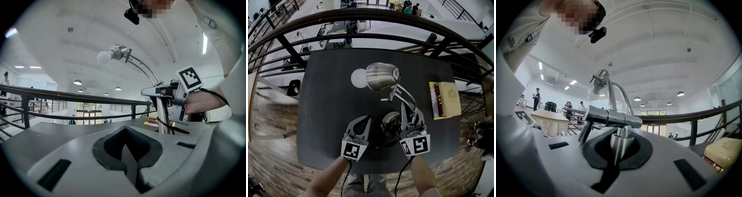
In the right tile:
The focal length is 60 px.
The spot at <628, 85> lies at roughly 5.03 meters from the camera.
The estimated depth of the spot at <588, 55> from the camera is 2.43 meters.
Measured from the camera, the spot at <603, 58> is 2.65 meters away.
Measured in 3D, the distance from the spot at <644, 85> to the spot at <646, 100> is 2.33 meters.
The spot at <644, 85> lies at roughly 4.71 meters from the camera.
